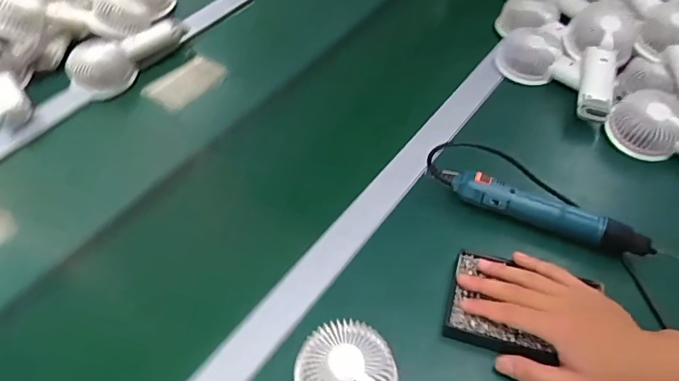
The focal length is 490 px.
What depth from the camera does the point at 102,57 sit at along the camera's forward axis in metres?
0.684

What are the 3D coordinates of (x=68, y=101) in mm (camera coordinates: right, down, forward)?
(-377, -123, 683)

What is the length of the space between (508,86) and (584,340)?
1.275 feet

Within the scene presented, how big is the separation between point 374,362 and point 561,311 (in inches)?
6.62

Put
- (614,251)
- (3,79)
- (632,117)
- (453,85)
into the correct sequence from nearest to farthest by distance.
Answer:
1. (614,251)
2. (632,117)
3. (3,79)
4. (453,85)

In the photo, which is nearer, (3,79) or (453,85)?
(3,79)

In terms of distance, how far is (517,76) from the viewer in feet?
2.255

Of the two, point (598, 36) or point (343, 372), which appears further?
point (598, 36)

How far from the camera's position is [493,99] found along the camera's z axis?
0.682 m

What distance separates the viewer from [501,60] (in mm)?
695

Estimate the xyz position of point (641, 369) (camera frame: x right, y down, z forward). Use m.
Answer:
(0.245, 0.145, 0.398)

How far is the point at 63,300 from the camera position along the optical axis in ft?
1.788

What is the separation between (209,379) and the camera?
47.3 cm

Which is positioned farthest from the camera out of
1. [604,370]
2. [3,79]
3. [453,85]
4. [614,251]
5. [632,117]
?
[453,85]

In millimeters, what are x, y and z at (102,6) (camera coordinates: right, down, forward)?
(-342, -266, 710)

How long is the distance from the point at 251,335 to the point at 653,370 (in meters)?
0.354

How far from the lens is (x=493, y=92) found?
68.6 cm

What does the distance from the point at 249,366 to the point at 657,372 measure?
35.7 centimetres

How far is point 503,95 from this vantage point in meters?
0.685

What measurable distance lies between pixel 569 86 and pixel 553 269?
324 mm

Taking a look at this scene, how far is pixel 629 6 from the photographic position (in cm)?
74.0

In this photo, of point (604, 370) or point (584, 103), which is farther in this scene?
point (584, 103)
